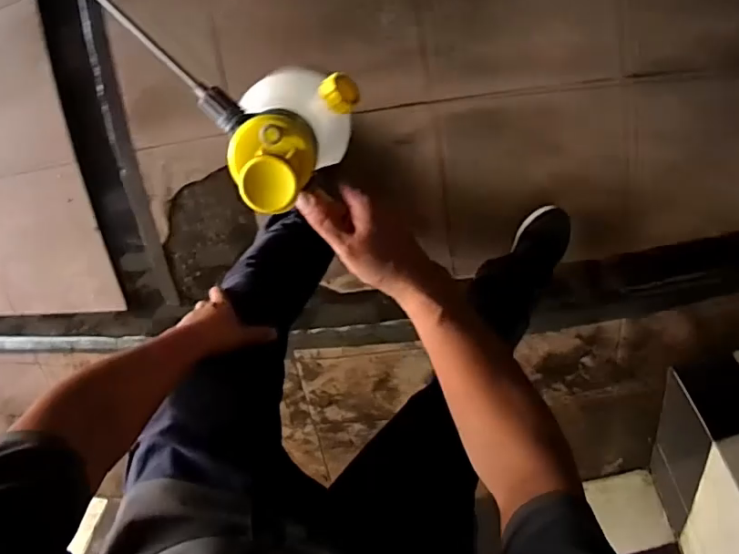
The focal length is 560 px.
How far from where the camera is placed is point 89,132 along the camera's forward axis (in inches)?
41.08

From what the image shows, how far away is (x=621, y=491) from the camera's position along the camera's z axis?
1507 mm

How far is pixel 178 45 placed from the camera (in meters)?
0.966

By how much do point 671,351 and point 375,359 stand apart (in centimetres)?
74.7

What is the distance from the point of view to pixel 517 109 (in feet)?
3.337

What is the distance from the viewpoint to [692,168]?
3.426 feet

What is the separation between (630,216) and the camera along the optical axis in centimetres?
115.6

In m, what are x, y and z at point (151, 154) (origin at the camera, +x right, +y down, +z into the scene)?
(-0.447, -0.243, 1.072)

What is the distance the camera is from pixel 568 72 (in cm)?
97.2

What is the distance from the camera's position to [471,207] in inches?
47.52

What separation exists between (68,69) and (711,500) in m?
1.662

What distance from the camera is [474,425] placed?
17.92 inches

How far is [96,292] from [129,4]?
66.2cm

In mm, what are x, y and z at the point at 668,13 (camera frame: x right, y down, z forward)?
(592, -483, 888)

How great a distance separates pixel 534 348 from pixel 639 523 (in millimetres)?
719

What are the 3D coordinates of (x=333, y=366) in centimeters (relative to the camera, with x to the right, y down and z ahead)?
(-8.2, 21.0, 130.1)
